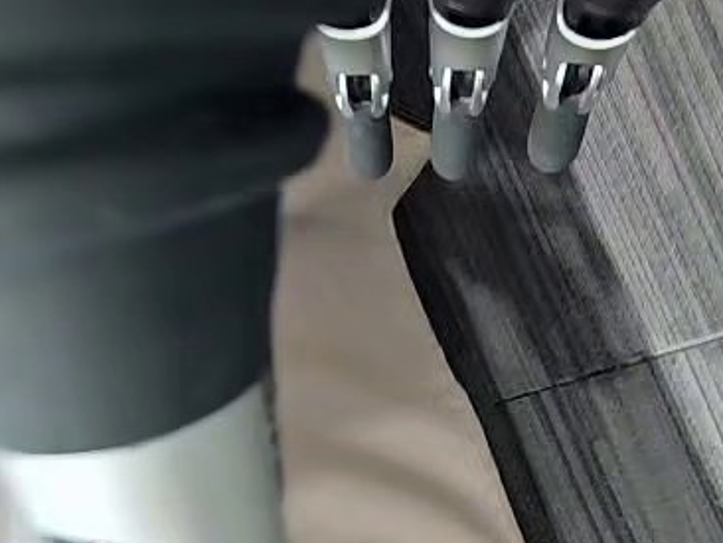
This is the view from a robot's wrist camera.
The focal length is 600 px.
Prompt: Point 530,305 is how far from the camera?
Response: Approximately 61.9 centimeters.

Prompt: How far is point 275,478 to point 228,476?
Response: Close to 1.0 centimeters.

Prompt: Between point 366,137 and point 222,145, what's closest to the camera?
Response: It looks like point 222,145 is nearer.

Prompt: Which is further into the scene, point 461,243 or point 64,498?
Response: Point 461,243 is the farther one.

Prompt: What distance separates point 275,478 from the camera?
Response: Roughly 7.9 centimeters from the viewpoint.

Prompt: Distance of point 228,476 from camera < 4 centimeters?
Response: No

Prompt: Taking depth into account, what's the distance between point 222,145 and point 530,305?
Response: Around 59.6 centimeters, point to point.

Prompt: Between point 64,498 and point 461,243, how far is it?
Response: Roughly 60.7 centimeters in a straight line.

